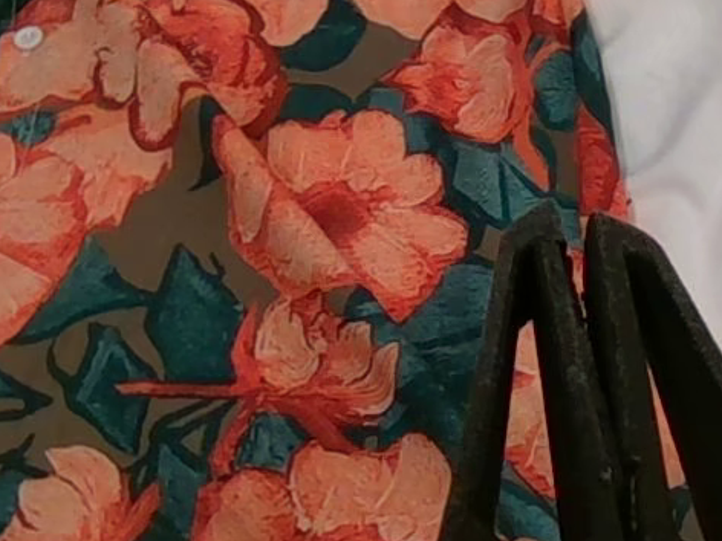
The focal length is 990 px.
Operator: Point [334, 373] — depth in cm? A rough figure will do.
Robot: 32cm.
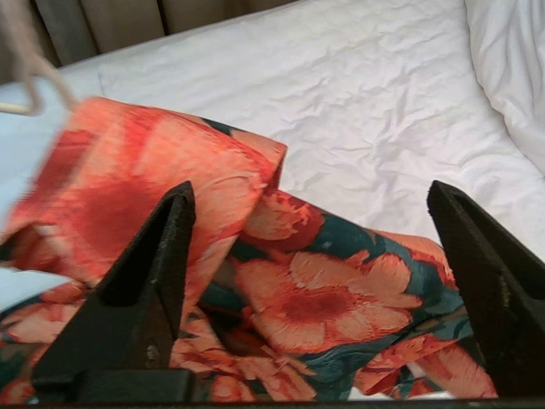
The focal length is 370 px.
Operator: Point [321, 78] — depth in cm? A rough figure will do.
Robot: 83cm.
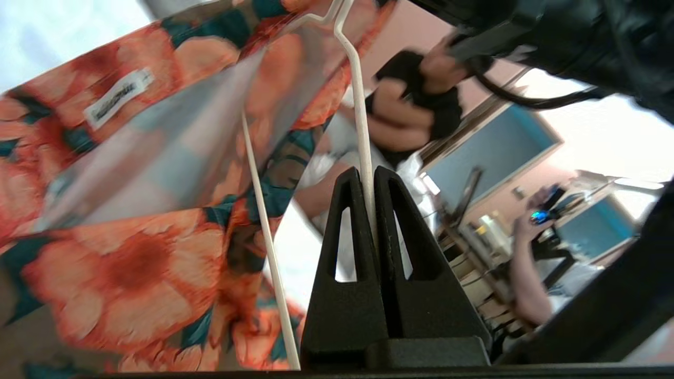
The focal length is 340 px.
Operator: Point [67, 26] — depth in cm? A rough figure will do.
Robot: 55cm.
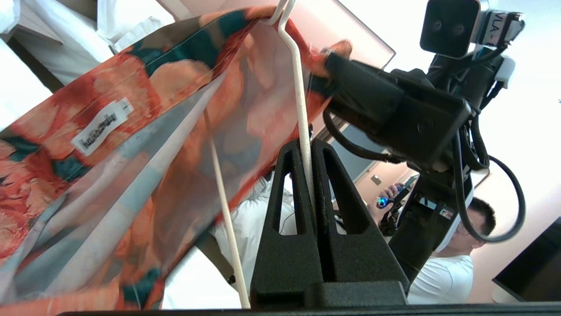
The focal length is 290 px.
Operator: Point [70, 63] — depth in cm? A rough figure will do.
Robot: 125cm.
